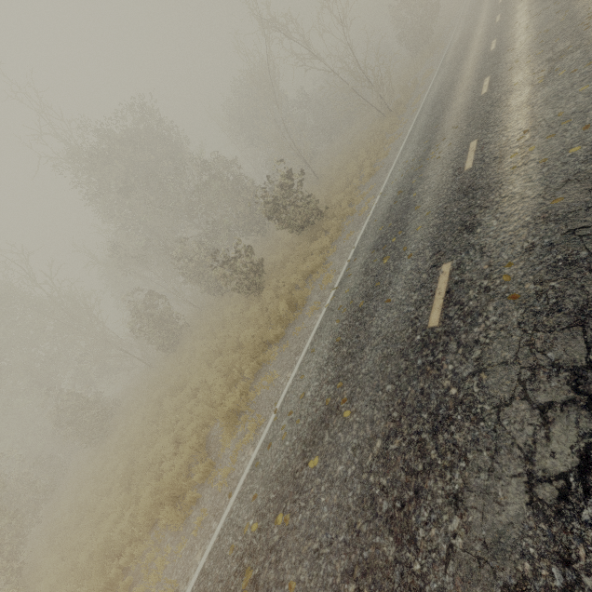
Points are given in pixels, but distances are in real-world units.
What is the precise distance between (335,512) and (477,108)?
11877 mm

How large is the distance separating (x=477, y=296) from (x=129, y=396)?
25.0 metres

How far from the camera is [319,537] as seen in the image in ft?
12.9

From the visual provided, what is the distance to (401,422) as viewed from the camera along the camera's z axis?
415cm

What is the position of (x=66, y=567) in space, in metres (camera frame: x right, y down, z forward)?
(-7.20, 8.51, 9.32)

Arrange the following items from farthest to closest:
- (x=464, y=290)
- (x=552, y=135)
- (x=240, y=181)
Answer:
(x=240, y=181), (x=552, y=135), (x=464, y=290)

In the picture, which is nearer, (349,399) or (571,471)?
(571,471)

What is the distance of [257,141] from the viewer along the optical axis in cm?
3103

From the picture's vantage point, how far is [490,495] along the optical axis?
2921mm

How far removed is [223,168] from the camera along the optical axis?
878 inches

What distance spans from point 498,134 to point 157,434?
14733 millimetres

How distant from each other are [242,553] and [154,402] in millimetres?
12026

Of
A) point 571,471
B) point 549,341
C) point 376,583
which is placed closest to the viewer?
point 571,471

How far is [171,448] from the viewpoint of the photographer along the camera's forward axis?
32.9 ft

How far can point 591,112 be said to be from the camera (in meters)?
5.61

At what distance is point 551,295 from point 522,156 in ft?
13.1

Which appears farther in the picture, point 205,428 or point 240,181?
point 240,181

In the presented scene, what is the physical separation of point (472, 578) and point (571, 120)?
7740 millimetres

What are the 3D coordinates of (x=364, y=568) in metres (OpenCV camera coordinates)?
(0.75, 3.00, 3.29)

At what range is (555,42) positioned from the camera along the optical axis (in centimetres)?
878

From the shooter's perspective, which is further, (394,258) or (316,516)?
(394,258)

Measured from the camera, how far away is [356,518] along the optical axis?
3.72 metres

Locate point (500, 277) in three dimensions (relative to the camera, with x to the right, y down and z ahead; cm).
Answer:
(312, -28, 456)
